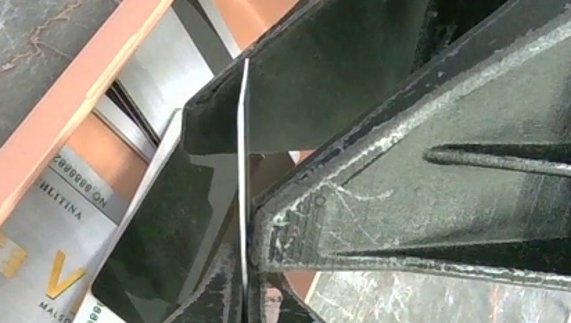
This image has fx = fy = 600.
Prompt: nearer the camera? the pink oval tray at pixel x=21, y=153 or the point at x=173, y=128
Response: The pink oval tray at pixel x=21, y=153.

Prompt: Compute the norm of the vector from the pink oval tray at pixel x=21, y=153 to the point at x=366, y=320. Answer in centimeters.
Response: 19.9 cm.

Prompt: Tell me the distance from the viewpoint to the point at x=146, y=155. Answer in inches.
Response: 7.8 in.

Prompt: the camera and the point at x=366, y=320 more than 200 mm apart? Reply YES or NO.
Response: YES.

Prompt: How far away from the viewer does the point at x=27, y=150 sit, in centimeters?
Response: 15.0 cm.

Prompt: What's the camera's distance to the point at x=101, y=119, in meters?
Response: 0.188 m.

